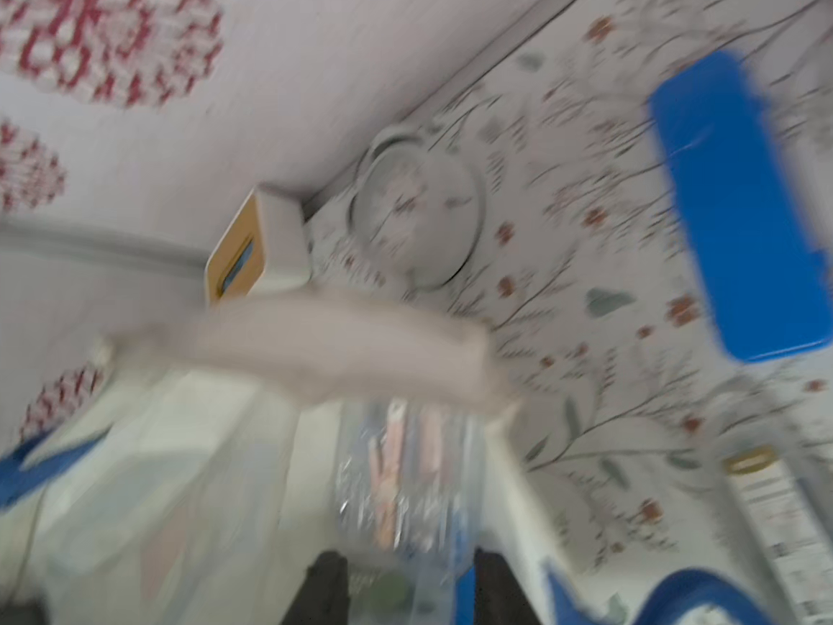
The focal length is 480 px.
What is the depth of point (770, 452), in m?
0.232
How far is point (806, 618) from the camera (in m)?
0.214
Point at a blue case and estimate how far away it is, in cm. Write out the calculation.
Position in the image: (772, 303)
Endpoints: (693, 65), (790, 354)
Apparent span = sqrt((790 - 693)^2 + (354 - 65)^2) = 305 px
Real span: about 16.4 cm
Distance = focal length * real span / apparent span = 480 * 16.4 / 305 = 25.8 cm
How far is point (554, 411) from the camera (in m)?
0.337
